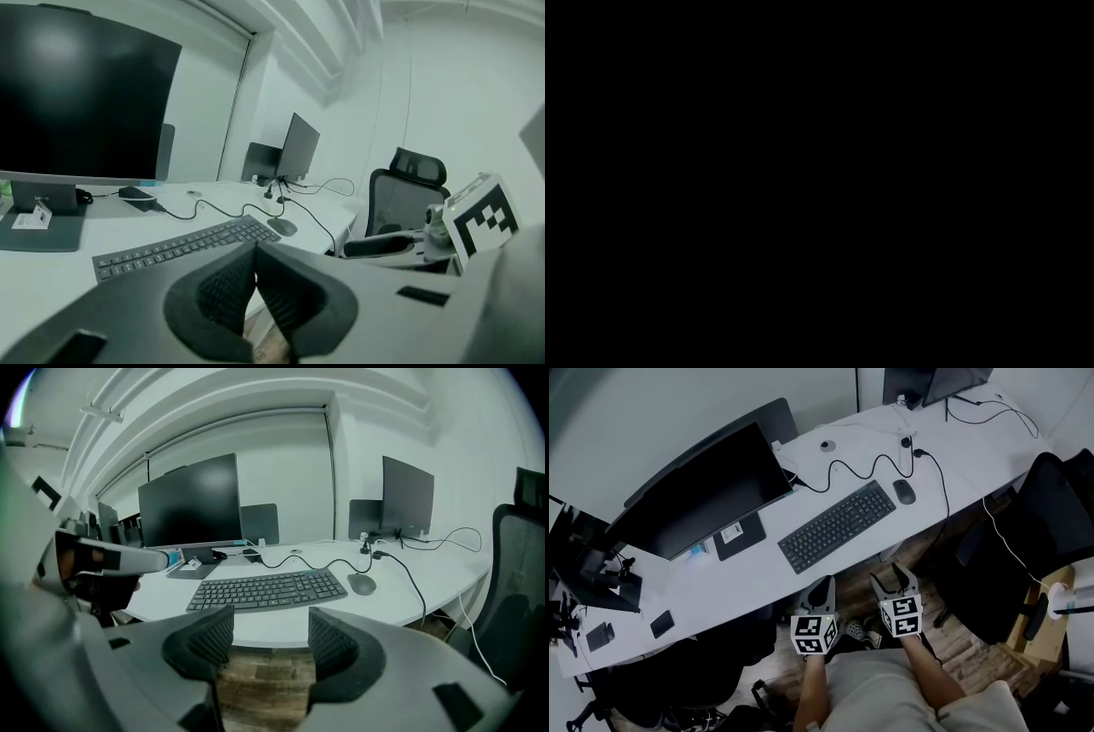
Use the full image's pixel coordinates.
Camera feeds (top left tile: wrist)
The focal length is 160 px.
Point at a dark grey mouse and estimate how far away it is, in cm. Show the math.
Position in the image: (281, 227)
Endpoints: (269, 220), (296, 232)
Size in the image = √((296 - 269)² + (232 - 220)²) = 30 px
True size ≈ 9.9 cm
Distance from the camera = focal length × true size / size in the image = 160 × 9.9 / 30 = 52.8 cm
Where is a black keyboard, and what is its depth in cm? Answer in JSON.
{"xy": [182, 249], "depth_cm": 27.8}
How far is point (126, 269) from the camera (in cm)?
18.9
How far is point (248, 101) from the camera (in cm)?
97.0
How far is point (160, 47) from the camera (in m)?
0.26
